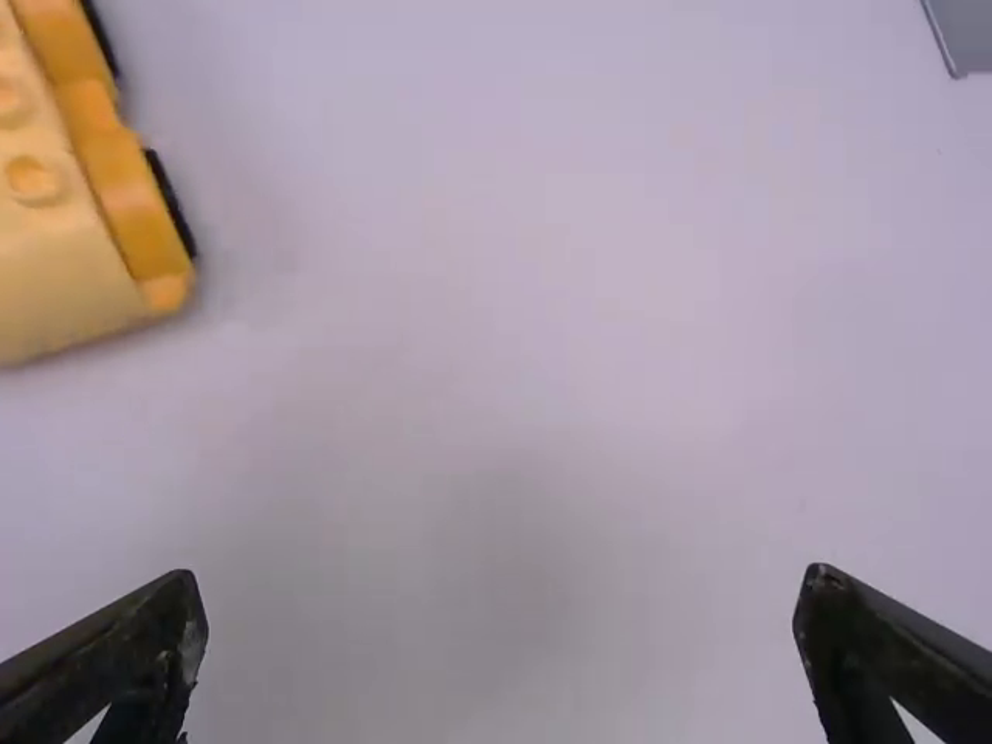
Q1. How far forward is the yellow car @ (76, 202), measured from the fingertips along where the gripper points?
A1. 48 mm.

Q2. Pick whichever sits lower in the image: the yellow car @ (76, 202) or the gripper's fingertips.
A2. The gripper's fingertips.

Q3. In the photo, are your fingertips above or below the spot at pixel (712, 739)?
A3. Above.

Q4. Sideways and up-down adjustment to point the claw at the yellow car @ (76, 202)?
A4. Left 82 mm and up 53 mm.

